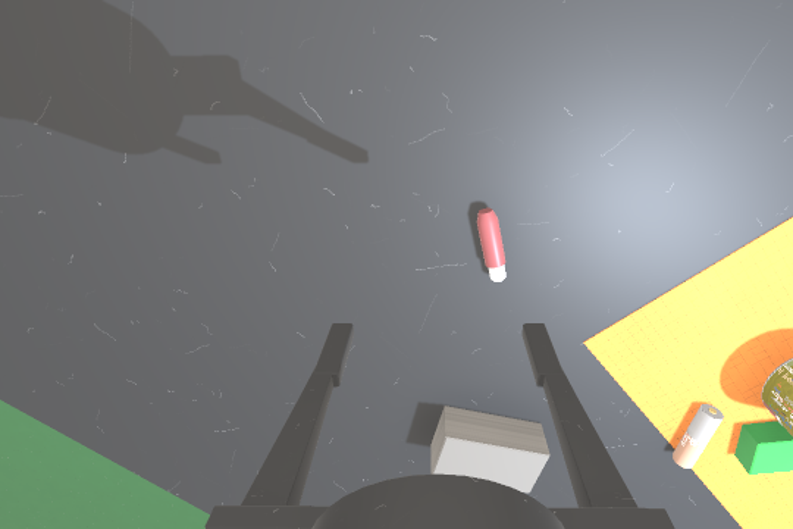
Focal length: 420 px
After going 66 mm forward, am I still short of pixel <439, 131>? Yes.
At what distance from the camera does the block located at <489, 448> appear, in millimetres? Looking through the camera, the block located at <489, 448> is about 357 mm away.
After a 70 mm push forward along its pointing axis, is the end effector still shy of the block located at <771, 450>? Yes.
Gripper vs the block located at <771, 450> in the camera picture: move up or move down to point straight at it? In image space, the end effector points at the block located at <771, 450> after moving down.
how to center the jaws on the block located at <489, 448>? left or right, up or down, how much
In millimetres, please. Centering the claw on the block located at <489, 448> means moving it 45 mm right and 192 mm down.
